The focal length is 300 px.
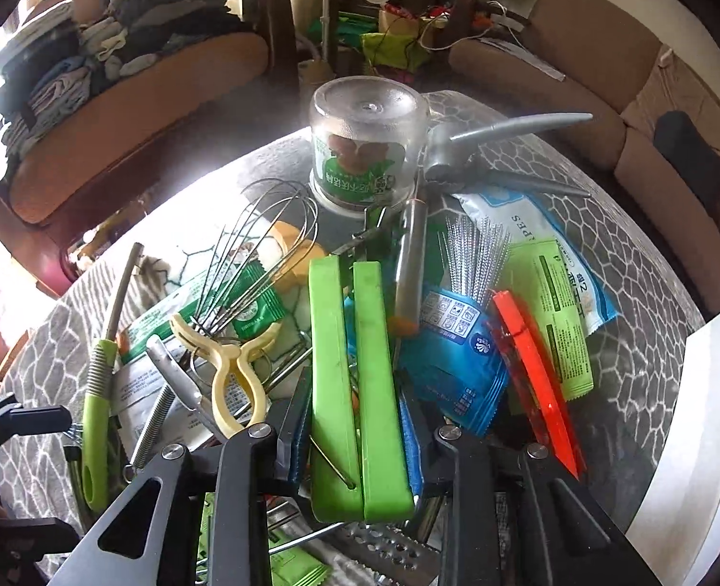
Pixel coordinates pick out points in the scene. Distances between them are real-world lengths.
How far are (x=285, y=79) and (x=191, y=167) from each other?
1.118 feet

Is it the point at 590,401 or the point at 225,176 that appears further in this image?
the point at 225,176

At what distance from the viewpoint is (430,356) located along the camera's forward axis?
0.145m

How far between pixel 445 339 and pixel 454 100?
382 mm

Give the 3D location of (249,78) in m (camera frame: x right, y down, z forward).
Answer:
(-0.269, -0.530, 0.548)

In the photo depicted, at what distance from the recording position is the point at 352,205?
0.210 metres

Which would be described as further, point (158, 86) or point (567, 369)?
point (158, 86)

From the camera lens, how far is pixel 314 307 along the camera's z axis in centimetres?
12.9

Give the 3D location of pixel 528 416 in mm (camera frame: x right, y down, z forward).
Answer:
(89, 65, 128)

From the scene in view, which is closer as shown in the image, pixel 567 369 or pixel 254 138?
pixel 567 369

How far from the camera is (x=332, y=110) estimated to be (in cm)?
15.8

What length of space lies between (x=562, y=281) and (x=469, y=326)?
9.9cm

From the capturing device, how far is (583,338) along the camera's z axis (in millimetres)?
164

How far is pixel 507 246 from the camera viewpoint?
0.180 m

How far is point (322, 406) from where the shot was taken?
0.097m

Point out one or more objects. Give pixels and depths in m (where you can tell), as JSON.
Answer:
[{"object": "clear jar", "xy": [367, 141]}, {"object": "green two-bar clip", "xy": [377, 386], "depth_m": 0.104}]

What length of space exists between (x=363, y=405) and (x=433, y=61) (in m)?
1.137

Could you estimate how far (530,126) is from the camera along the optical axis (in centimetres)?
17.0
